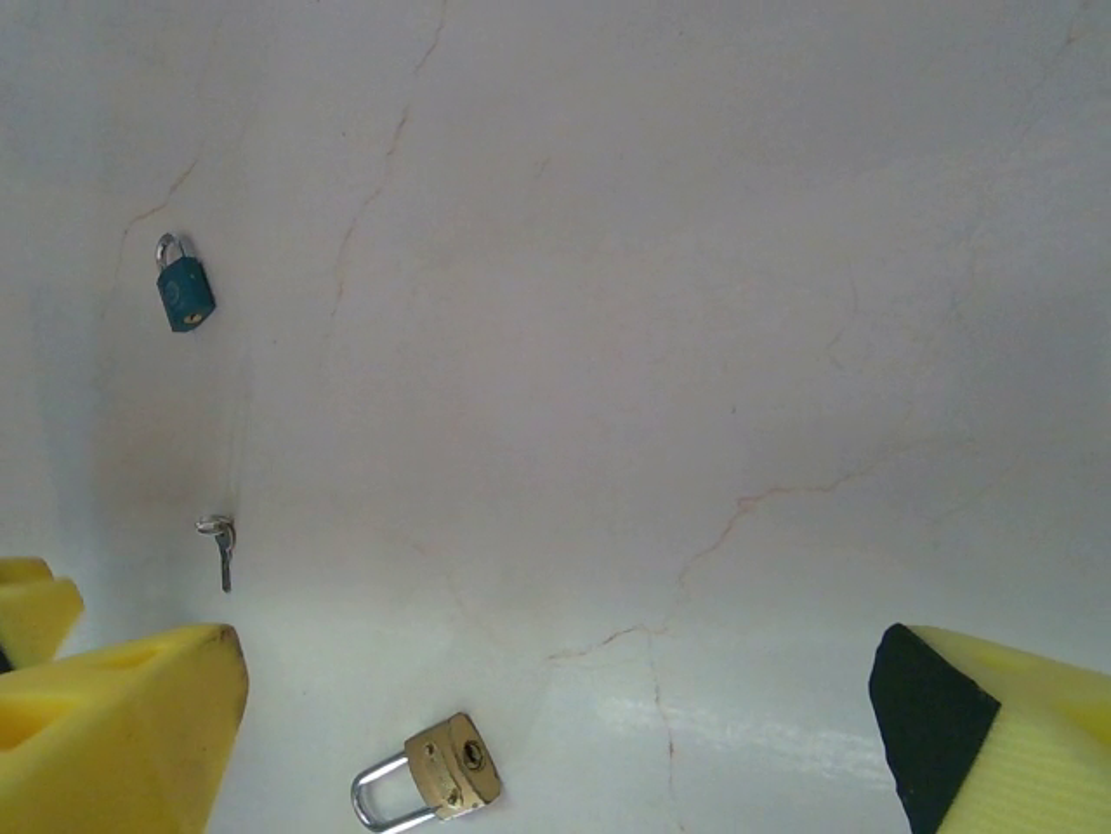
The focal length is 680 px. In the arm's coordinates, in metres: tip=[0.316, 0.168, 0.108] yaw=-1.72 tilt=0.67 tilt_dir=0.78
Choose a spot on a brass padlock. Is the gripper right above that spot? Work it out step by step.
Brass padlock: at (429, 774)
Going straight down, the gripper lands at: (759, 523)
Gap right in the picture ~ -0.104 m
Gap up in the picture ~ -0.099 m
Picture right, in the arm's axes = (cos(yaw), sin(yaw)) = (cos(-1.72), sin(-1.72)) = (-0.149, -0.989)
Picture up, in the arm's axes = (-sin(yaw), cos(yaw)) = (0.989, -0.149)
Move = gap right * picture right + gap up * picture up = -0.104 * (-0.149, -0.989) + (-0.099) * (0.989, -0.149) = (-0.082, 0.118) m
Goal = tip + move = (0.316, 0.168) + (-0.082, 0.118) = (0.234, 0.286) m
Length of the move = sqrt((-0.082)**2 + 0.118**2) = 0.144 m
Lined up (within 0.02 m)? 0.144 >= 0.02, so no
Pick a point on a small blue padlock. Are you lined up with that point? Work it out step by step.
Small blue padlock: at (181, 292)
Going straight down, the gripper lands at: (759, 523)
Gap right in the picture ~ -0.245 m
Gap up in the picture ~ 0.069 m
Picture right, in the arm's axes = (cos(yaw), sin(yaw)) = (cos(-1.72), sin(-1.72)) = (-0.149, -0.989)
Picture up, in the arm's axes = (-sin(yaw), cos(yaw)) = (0.989, -0.149)
Move = gap right * picture right + gap up * picture up = -0.245 * (-0.149, -0.989) + 0.069 * (0.989, -0.149) = (0.105, 0.232) m
Goal = tip + move = (0.316, 0.168) + (0.105, 0.232) = (0.421, 0.400) m
Length of the move = sqrt(0.105**2 + 0.232**2) = 0.255 m
Lined up (within 0.02 m)? 0.255 >= 0.02, so no
